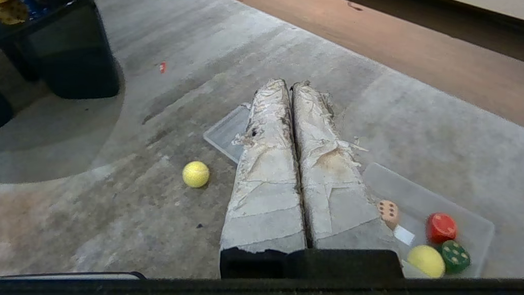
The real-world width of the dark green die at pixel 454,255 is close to 4.9 cm.
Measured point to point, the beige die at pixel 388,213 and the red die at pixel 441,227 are 10.3 cm apart.
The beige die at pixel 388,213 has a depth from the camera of 70.2 cm.
